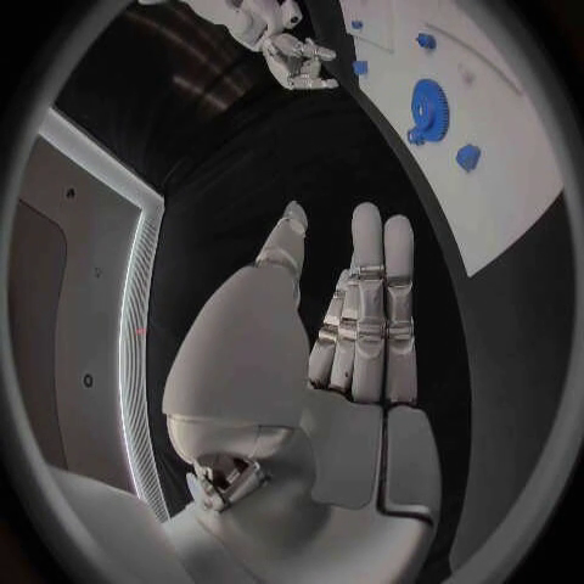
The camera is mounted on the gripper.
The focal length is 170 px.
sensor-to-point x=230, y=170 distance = 1060 millimeters
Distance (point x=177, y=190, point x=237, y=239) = 1284 millimeters
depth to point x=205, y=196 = 1113 millimeters
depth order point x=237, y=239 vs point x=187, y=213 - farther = point x=187, y=213
